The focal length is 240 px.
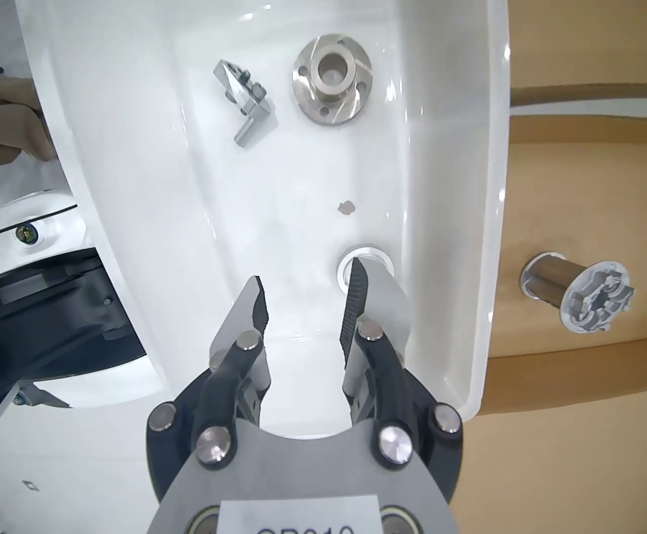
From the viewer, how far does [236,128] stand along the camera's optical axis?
191 millimetres

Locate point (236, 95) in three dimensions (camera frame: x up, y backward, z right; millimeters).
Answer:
(118, -167, -57)

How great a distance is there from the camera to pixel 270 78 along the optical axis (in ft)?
0.59

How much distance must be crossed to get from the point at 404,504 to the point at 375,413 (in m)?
0.02

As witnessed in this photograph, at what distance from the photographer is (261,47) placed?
0.563 feet

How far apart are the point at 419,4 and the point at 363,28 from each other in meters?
0.04

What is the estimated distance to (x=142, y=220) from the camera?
0.21m

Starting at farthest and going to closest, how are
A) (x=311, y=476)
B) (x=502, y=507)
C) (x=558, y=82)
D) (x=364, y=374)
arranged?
(x=502, y=507), (x=558, y=82), (x=364, y=374), (x=311, y=476)

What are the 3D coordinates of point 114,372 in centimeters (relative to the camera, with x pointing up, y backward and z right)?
(-27.5, -58.5, -50.6)

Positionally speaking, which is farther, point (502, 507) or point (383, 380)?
point (502, 507)

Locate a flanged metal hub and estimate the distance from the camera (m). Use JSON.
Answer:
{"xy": [330, 78], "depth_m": 0.173}

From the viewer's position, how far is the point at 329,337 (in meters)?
0.25

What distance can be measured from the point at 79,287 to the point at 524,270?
32.29 inches

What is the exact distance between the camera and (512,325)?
0.750 ft

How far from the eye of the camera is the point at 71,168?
20.1cm

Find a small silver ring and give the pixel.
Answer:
(371, 254)

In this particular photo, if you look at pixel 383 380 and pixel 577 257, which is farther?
pixel 577 257

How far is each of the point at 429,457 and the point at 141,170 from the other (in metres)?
0.26

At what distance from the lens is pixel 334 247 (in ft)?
0.72

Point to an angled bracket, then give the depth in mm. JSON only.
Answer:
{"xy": [248, 104], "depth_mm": 170}
